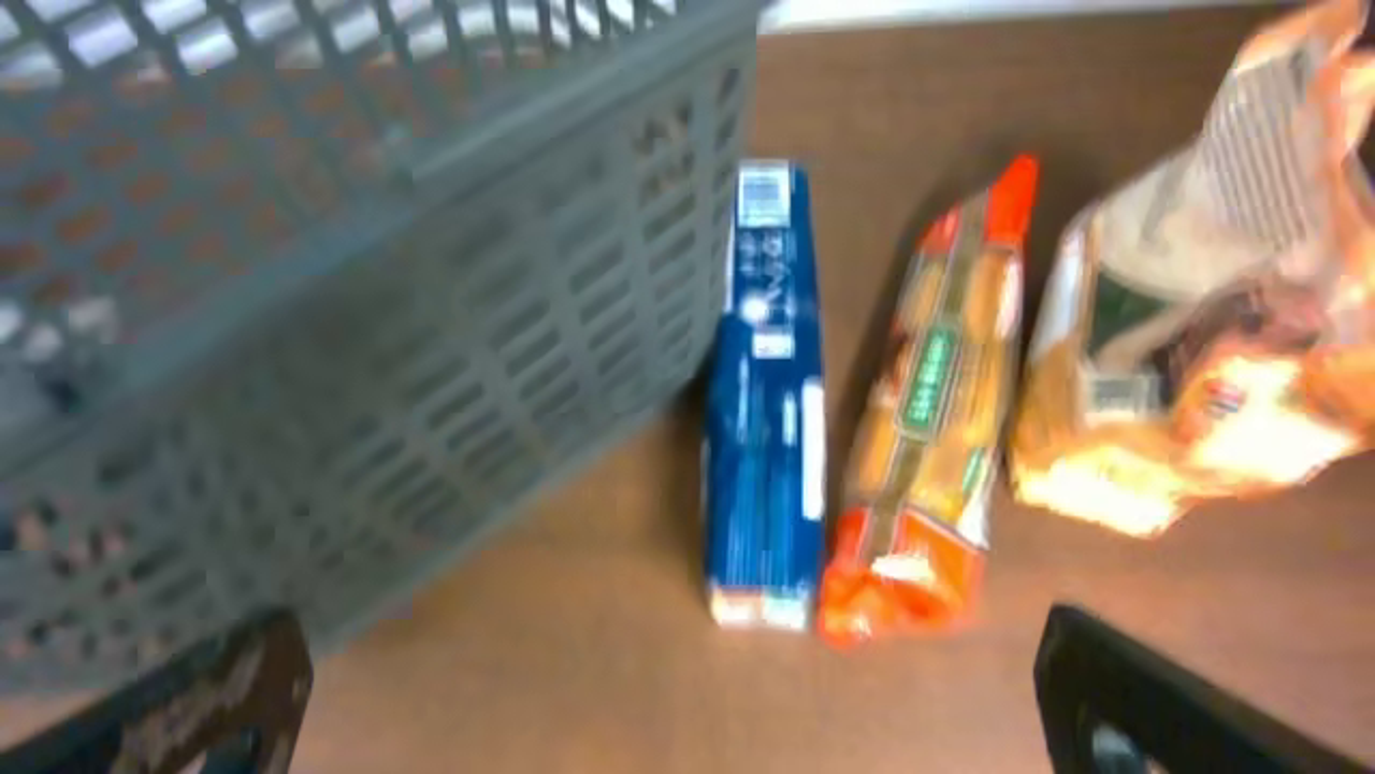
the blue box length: 11.0 in.
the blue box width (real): 2.4 in.
